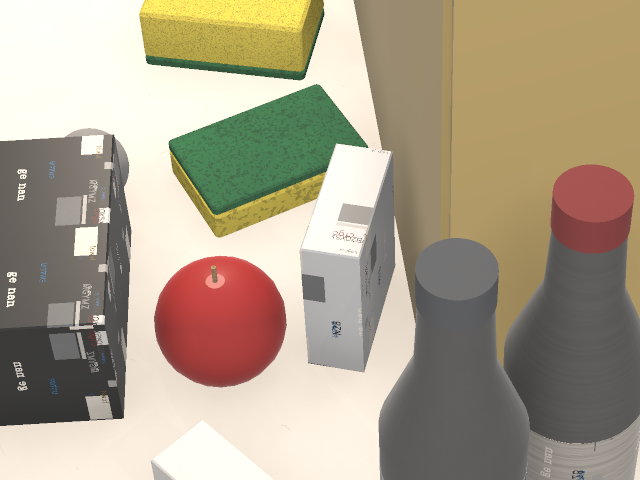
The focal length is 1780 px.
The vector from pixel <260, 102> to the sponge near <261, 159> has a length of 7.7 cm.
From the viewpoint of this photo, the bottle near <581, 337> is 69.4 cm away.
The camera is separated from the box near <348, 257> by 84.0 cm.
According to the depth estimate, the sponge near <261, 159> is 97.4 cm from the camera.
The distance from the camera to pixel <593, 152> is 72.6 cm.
